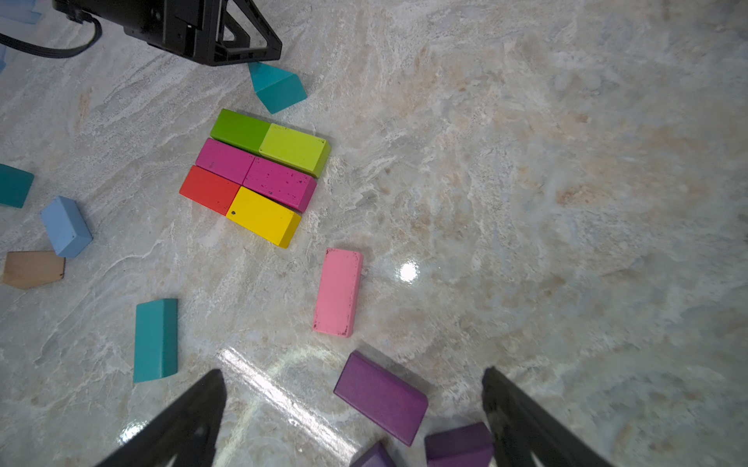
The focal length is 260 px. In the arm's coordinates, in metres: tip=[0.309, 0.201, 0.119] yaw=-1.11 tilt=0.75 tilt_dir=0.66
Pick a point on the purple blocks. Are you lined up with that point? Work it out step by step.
Purple blocks: pixel (380, 396)
Where the gripper would land, going straight down: (385, 345)
Gap right in the image ≈ -0.003 m
Gap up in the image ≈ -0.029 m
Image right, in the arm's axes = (cos(yaw), sin(yaw)) = (cos(-1.11), sin(-1.11)) = (0.445, -0.896)
Image up, in the arm's axes = (-sin(yaw), cos(yaw)) = (0.896, 0.445)
Move = gap right · image right + gap up · image up = -0.003 · (0.445, -0.896) + (-0.029) · (0.896, 0.445) = (-0.027, -0.010) m
New position = tip + move = (0.309, 0.201) + (-0.027, -0.010) = (0.282, 0.191) m
Distance to move = √((-0.027)² + (-0.010)²) = 0.029 m
Lined up (within 0.02 m)? 0.029 ≥ 0.02, so no
